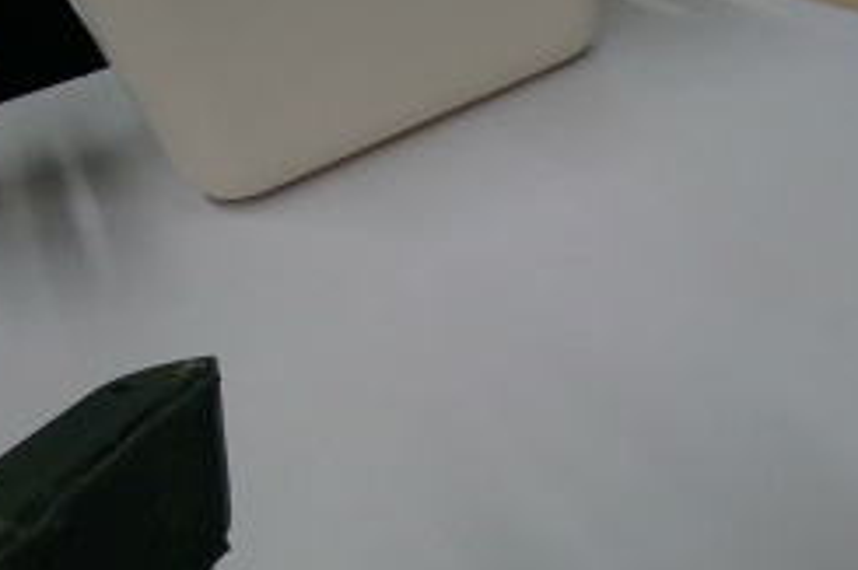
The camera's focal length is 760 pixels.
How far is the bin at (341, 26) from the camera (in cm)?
37.2
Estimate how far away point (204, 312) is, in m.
0.314
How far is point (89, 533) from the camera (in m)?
0.064
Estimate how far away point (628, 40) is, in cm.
43.7
